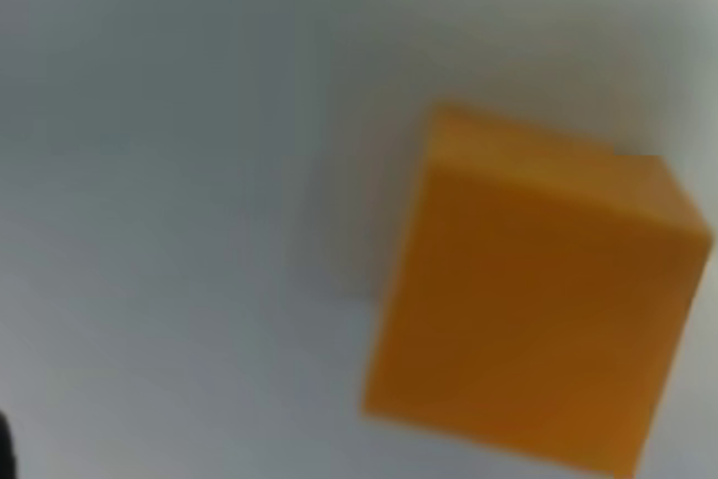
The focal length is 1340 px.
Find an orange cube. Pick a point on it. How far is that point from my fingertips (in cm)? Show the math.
Where the fingertips would meet: at (521, 456), depth ≈ 12.4 cm
Orange cube: at (552, 262), depth ≈ 18.6 cm
Ahead = object depth - fingertip depth = 18.6 - 12.4 = 6.2 cm
Right of the fingertips ≈ 0.6 cm
Down from the fingertips ≈ -1.1 cm
Distance = sqrt(ahead^2 + right^2 + down^2) = sqrt(6.2^2 + 0.6^2 + (-1.1)^2) = 6.3 cm
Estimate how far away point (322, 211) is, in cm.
22.3
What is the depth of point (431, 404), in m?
0.191
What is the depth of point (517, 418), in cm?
19.1
